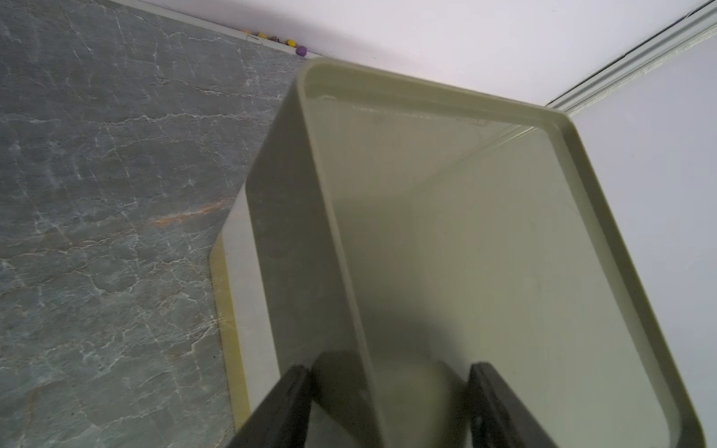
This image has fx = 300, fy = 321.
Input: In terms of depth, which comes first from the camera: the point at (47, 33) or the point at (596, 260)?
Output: The point at (596, 260).
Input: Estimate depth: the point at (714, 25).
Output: 17.7 in.
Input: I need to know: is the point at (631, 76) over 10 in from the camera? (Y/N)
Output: Y.
